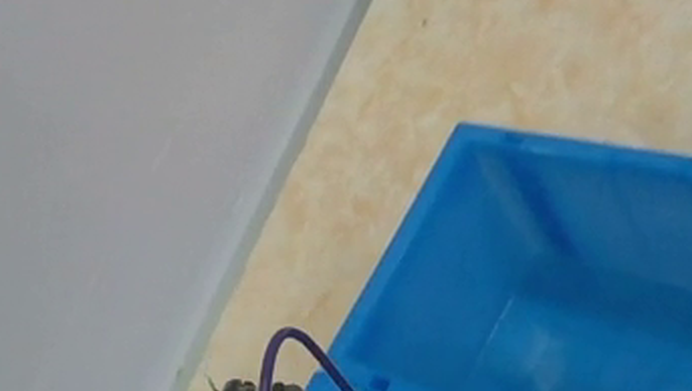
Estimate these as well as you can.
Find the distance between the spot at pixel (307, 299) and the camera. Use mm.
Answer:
About 611 millimeters.
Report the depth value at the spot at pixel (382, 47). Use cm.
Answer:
72.9 centimeters from the camera.
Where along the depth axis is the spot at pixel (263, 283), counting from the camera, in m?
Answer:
Roughly 0.641 meters from the viewpoint.
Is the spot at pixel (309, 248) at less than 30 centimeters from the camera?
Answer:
no
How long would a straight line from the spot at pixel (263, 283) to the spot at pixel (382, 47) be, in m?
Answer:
0.222 meters
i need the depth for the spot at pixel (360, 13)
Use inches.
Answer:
Around 30.5 inches.
